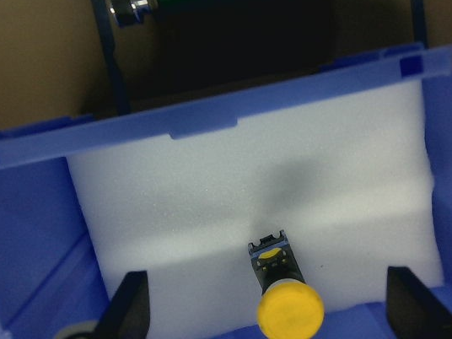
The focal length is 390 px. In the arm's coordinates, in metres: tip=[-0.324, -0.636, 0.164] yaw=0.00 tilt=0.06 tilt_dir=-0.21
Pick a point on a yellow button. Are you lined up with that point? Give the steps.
Yellow button: at (291, 307)
Going straight down, the gripper lands at: (242, 195)
Error right in the image ≈ 0.023 m
Error up in the image ≈ -0.050 m
Image right, in the arm's axes = (cos(yaw), sin(yaw)) = (cos(0.00), sin(0.00)) = (1.000, 0.000)
Image up, in the arm's axes = (-sin(yaw), cos(yaw)) = (0.000, 1.000)
Move = error right × image right + error up × image up = 0.023 × (1.000, 0.000) + (-0.050) × (0.000, 1.000) = (0.023, -0.050) m
Goal = tip + move = (-0.324, -0.636) + (0.023, -0.050) = (-0.301, -0.686) m
Length of the move = √(0.023² + (-0.050)²) = 0.055 m
Lined up (within 0.02 m)? 0.055 ≥ 0.02, so no
